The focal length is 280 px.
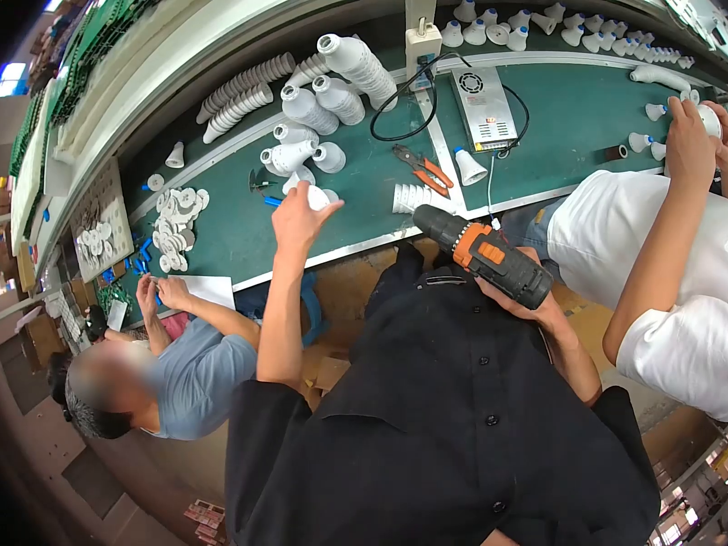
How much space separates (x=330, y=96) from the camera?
1.472 feet

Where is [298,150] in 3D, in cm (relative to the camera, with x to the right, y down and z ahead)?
(-13.9, -25.0, 52.5)

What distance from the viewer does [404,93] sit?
596 millimetres

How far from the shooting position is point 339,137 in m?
0.657

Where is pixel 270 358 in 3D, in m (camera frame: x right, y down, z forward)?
(-0.151, 0.136, 0.416)

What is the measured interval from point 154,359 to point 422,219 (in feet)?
2.710

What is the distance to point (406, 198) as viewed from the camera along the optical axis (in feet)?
1.942

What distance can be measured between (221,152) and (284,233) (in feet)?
1.567

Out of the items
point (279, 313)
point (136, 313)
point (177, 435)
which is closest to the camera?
point (279, 313)

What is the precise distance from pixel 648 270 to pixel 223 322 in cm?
92.7

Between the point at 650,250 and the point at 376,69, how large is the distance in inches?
20.95

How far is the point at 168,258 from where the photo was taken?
810 mm

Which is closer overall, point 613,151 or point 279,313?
point 279,313

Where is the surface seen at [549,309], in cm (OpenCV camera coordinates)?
(24.3, 4.9, 30.7)

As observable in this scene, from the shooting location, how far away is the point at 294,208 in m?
0.480

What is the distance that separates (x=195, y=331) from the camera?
772 mm

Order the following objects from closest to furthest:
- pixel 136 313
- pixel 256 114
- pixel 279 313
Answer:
pixel 279 313 → pixel 256 114 → pixel 136 313

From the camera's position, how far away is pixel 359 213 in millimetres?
668

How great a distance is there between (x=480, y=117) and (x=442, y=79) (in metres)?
0.150

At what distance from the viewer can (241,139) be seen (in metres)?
0.690

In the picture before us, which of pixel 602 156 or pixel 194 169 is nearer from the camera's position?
pixel 602 156

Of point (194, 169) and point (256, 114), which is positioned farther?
point (194, 169)

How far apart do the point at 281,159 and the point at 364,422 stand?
0.520m
